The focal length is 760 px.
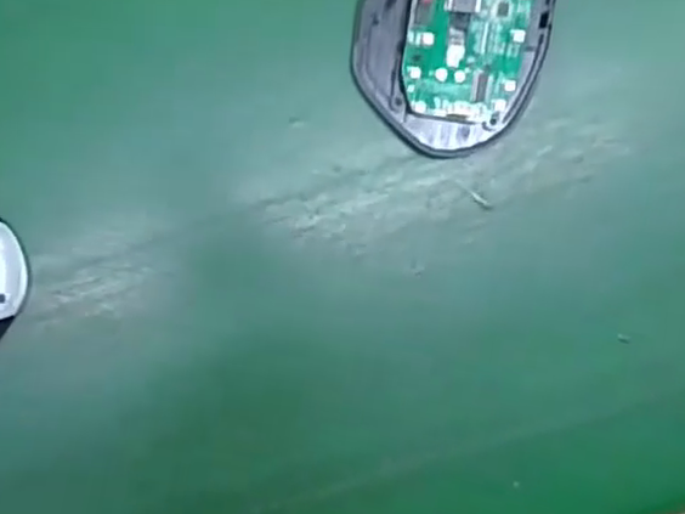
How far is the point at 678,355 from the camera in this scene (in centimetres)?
34.9

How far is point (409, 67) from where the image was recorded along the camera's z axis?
312 mm

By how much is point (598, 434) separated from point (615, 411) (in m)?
0.012

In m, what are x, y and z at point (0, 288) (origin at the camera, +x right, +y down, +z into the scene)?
(-0.138, 0.012, 0.281)

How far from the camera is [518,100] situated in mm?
323

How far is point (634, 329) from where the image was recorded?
0.342 metres

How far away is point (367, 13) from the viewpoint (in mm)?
315

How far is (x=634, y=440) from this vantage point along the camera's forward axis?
34.5 centimetres

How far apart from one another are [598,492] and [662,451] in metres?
0.033

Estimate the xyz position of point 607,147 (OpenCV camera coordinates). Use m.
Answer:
(0.103, -0.044, 0.346)

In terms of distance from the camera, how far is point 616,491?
343mm

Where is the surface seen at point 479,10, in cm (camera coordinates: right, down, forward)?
(4.8, -9.6, 31.8)

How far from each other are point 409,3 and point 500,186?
82 mm

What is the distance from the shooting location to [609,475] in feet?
1.122

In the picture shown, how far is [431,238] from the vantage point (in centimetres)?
33.0

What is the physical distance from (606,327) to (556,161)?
7.2 centimetres
